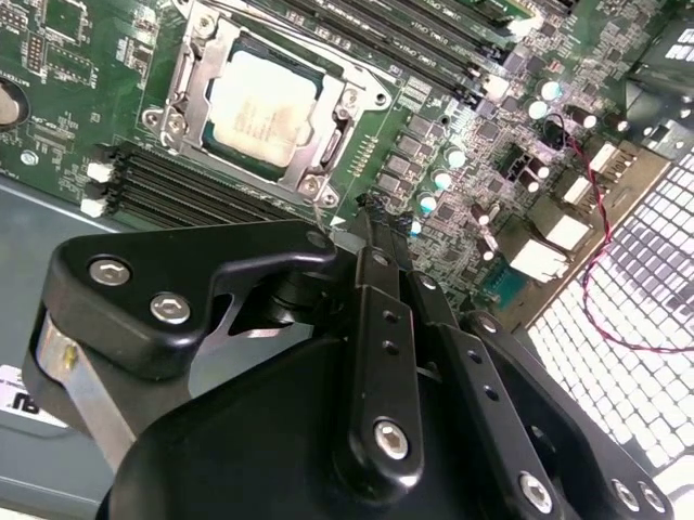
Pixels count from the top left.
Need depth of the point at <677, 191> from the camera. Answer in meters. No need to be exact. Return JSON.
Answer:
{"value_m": 0.17}
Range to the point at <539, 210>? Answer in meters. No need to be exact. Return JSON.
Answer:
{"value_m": 0.22}
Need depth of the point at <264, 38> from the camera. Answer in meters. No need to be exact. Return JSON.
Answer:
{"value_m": 0.18}
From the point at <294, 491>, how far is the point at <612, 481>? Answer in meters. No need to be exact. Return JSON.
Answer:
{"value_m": 0.06}
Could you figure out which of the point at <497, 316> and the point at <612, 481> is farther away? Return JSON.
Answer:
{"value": "point at <497, 316>"}
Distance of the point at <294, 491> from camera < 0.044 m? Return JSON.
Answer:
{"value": false}
